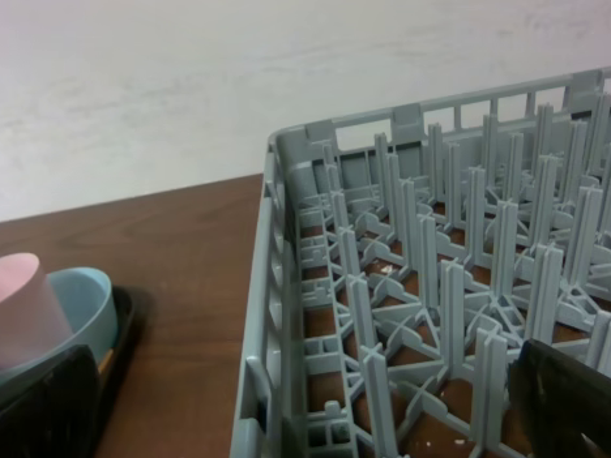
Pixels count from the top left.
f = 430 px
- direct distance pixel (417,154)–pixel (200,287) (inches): 11
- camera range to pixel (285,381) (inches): 8
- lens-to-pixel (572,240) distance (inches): 12
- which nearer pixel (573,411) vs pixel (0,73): pixel (573,411)
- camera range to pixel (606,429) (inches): 3
